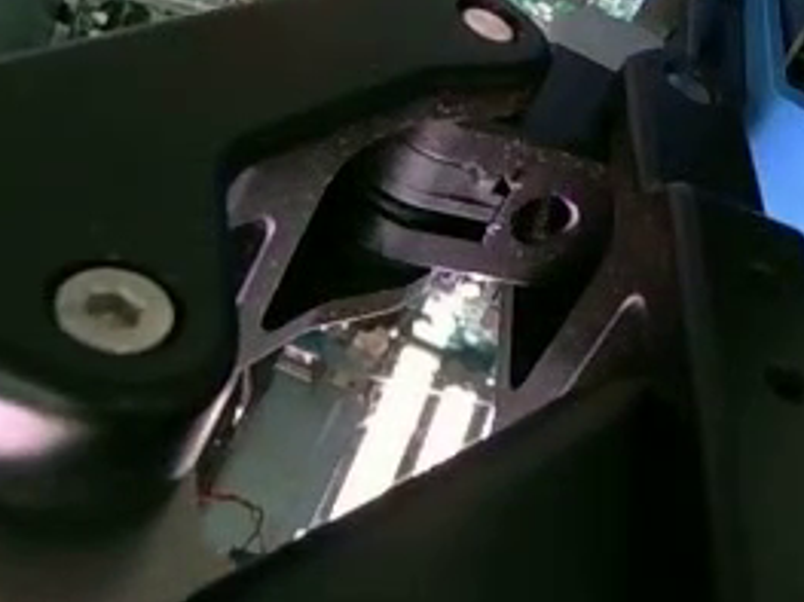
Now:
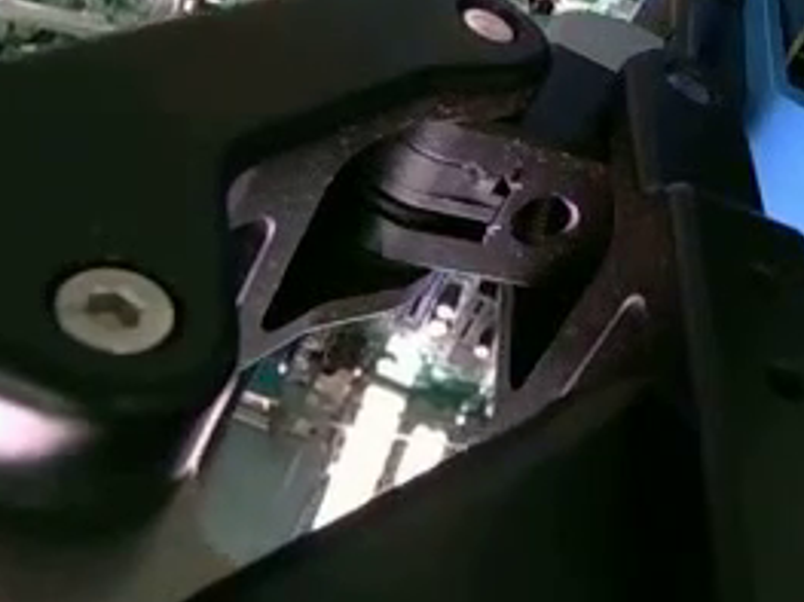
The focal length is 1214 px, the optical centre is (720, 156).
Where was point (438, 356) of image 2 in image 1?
[471, 318]
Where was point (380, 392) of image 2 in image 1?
[415, 352]
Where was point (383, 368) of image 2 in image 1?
[418, 329]
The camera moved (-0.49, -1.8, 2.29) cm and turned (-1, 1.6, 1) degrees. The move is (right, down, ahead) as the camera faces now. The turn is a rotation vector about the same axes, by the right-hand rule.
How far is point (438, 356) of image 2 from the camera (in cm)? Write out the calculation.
In image 1: (471, 318)
Lens distortion: small
Without the rotation = (471, 318) rotated by (1, -1.6, -1) degrees = (439, 302)
Disparity in y = 302 − 356 = -54 px
Pixels from centre = 302 − 156 = 146 px
Depth = (focal length × move down − pixels from centre × move ahead) ÷ disparity = (1214 × (-1.8) − 146 × 2.29) ÷ (-54) = (-2185.2 − 334.34) ÷ (-54) = -2519.54 ÷ (-54) = 46.7 cm
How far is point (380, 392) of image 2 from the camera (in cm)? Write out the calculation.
In image 1: (415, 352)
Lens distortion: small
Without the rotation = (415, 352) rotated by (1, -1.6, -1) degrees = (383, 337)
Disparity in y = 337 − 392 = -55 px
Pixels from centre = 337 − 156 = 181 px
Depth = (focal length × move down − pixels from centre × move ahead) ÷ disparity = (1214 × (-1.8) − 181 × 2.29) ÷ (-55) = (-2185.2 − 414.49) ÷ (-55) = -2599.69 ÷ (-55) = 47.3 cm
